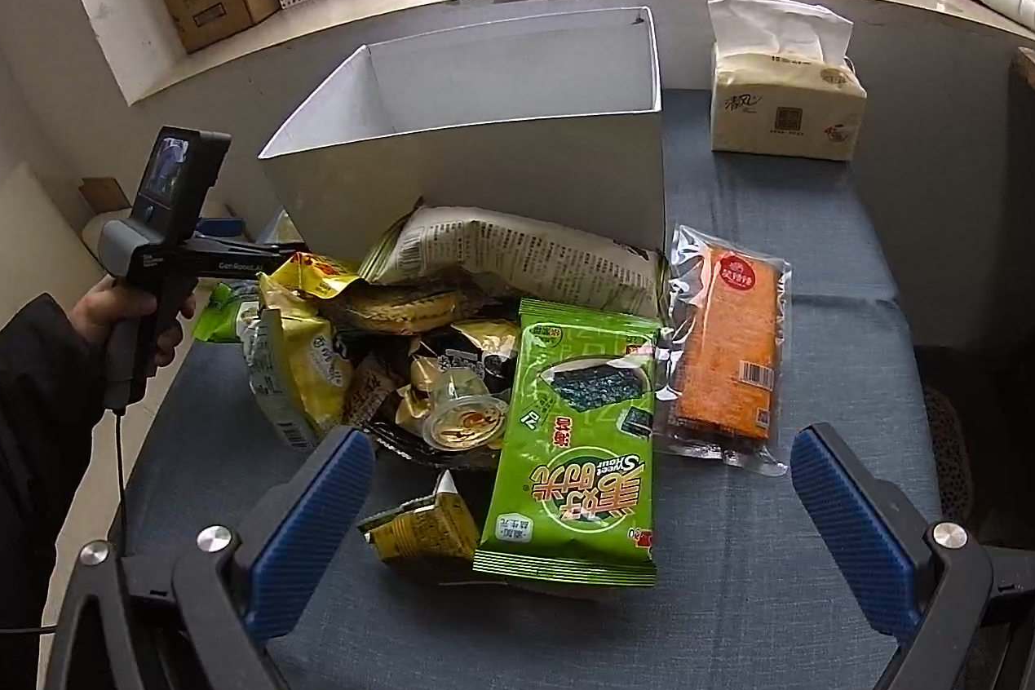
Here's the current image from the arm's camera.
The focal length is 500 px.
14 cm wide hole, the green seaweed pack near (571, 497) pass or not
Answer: Yes.
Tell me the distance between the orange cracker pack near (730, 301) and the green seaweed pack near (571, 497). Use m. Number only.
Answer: 0.153
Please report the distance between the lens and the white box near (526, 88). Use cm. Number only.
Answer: 46.7
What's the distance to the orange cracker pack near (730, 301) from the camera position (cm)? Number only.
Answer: 29.5
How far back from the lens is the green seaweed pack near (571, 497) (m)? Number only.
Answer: 0.211
